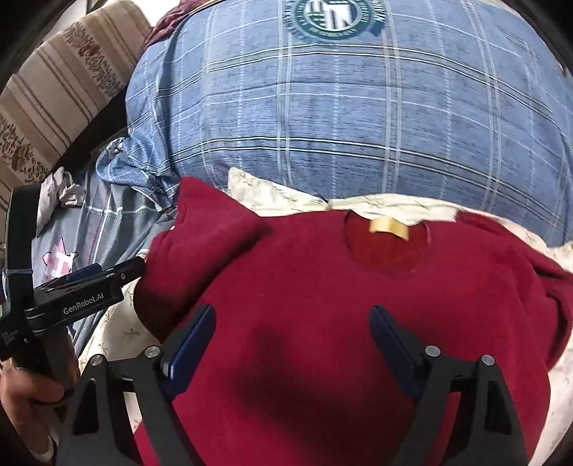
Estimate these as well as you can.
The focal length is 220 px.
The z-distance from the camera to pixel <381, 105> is 221 mm.
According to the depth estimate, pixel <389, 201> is 259 mm from the camera.
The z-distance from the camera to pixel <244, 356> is 130 mm.
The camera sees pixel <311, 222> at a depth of 242 mm.
